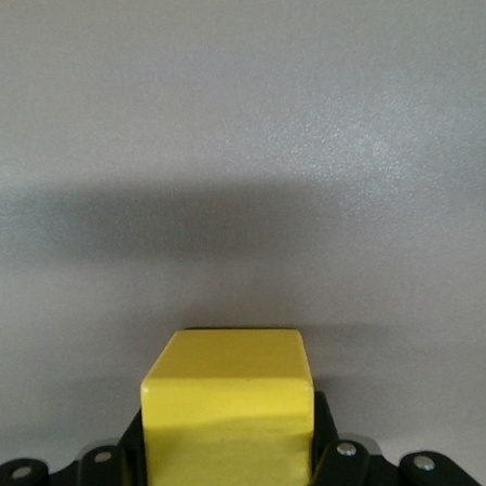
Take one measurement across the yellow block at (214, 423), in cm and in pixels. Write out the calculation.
Physical size ≈ 4.9 cm
Endpoints: (144, 423), (312, 423)
Size in pixels = 312 - 144 = 168 px
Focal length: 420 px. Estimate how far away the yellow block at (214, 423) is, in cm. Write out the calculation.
Distance from the camera = focal length * physical size / size in pixels = 420 * 4.9 / 168 = 12.2 cm
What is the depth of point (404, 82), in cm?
14.7
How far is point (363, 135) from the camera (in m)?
0.151
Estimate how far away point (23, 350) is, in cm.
16.6
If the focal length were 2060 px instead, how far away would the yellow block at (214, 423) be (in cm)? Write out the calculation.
Distance from the camera = focal length * physical size / size in pixels = 2060 * 4.9 / 168 = 60.1 cm
